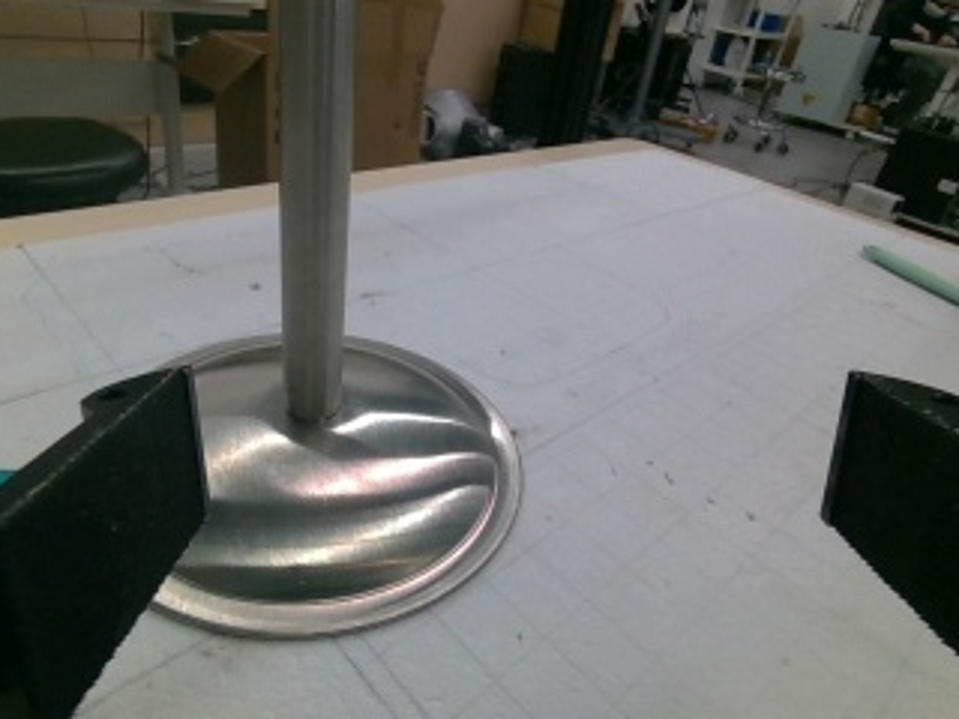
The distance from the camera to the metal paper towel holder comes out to 212 mm.
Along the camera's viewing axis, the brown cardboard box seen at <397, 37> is 1591 mm out.
